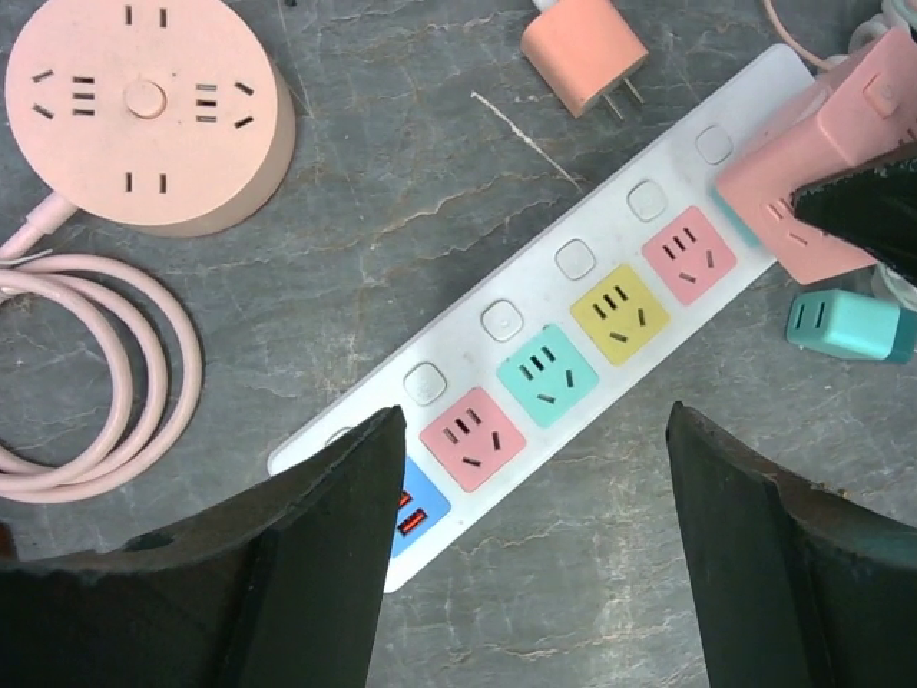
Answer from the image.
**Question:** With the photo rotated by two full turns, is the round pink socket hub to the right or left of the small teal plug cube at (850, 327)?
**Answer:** left

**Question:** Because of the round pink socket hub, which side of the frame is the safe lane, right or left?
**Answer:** right

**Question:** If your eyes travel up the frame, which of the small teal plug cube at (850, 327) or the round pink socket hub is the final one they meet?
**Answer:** the round pink socket hub

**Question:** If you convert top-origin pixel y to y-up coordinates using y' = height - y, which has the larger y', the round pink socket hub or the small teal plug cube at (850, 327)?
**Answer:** the round pink socket hub

